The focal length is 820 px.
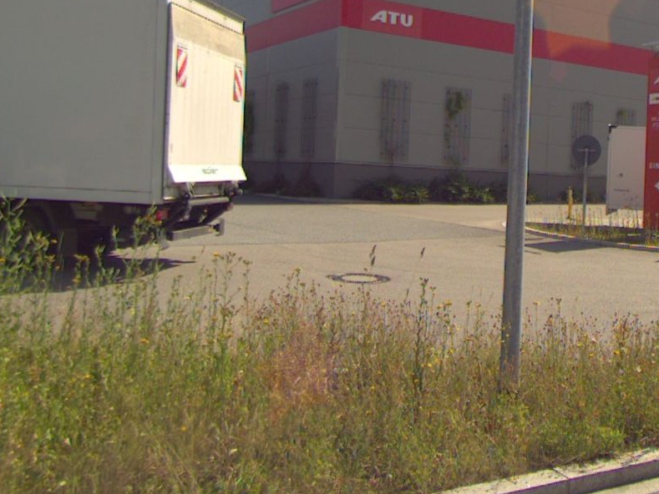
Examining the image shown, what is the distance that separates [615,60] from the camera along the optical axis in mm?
30567

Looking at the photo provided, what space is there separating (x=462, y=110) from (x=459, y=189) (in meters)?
2.79

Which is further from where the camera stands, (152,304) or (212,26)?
(212,26)

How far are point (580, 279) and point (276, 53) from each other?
21.4m

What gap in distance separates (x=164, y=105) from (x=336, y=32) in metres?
16.8

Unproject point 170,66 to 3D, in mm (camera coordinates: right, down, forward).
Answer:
(-1701, -1908, 9307)

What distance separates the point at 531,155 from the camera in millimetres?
29033

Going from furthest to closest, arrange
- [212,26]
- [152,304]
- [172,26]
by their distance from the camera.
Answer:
[212,26] > [172,26] > [152,304]

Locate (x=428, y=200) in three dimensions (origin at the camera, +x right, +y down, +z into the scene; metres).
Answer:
(3.04, -1.35, 25.02)

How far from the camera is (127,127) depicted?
9458 millimetres

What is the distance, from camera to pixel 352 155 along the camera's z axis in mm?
25916

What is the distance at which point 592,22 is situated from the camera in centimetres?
2984

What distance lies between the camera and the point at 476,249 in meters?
12.8

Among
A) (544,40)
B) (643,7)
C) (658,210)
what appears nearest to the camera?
(658,210)

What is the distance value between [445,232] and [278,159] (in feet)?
49.6

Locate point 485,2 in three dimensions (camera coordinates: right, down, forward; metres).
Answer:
(5.38, -8.17, 27.59)

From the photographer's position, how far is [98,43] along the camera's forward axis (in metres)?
9.43

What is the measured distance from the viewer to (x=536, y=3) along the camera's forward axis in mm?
28620

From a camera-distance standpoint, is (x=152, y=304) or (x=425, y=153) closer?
(x=152, y=304)

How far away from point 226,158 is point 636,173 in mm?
11238

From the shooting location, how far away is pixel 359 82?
25840 mm

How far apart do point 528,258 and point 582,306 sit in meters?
3.57

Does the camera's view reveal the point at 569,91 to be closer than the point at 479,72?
No
